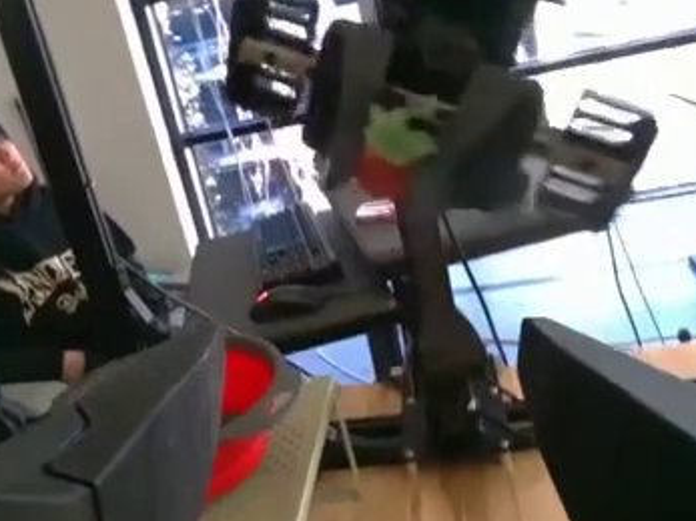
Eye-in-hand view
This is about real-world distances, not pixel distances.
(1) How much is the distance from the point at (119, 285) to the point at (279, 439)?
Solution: 0.265 m
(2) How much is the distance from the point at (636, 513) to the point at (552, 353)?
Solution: 0.024 m
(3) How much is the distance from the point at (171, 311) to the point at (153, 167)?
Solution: 2.956 m
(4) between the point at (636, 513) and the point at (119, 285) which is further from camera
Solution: the point at (119, 285)
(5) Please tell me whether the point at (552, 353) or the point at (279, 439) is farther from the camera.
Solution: the point at (279, 439)
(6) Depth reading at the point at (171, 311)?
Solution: 0.805 m
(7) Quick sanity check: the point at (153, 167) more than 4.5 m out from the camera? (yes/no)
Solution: no
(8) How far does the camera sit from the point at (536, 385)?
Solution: 0.100 m
